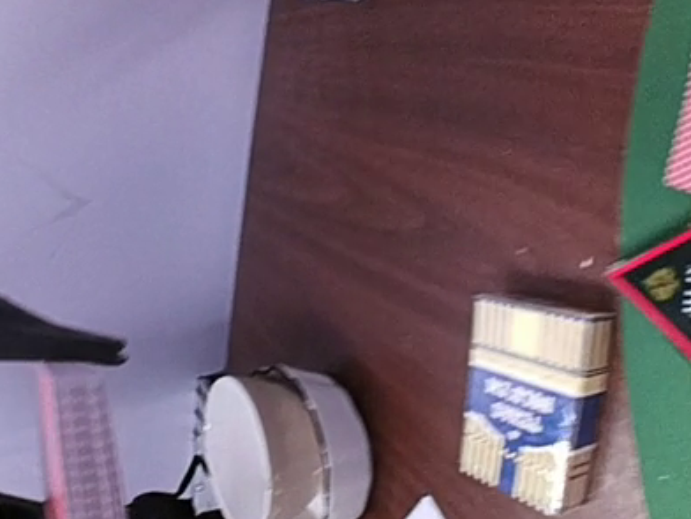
How much deeper does pixel (510, 263) sit in the image than pixel (543, 429) in cm? Just the number. 4.4
What distance separates pixel (542, 20) from the camera in cm? Just the number. 26.7
Distance, pixel (341, 122) to pixel (349, 389) in cm? Just the number. 18.7
I'm checking: pixel (341, 122) further than 20 centimeters from the camera? Write 1 for yes and 0 for no. 1
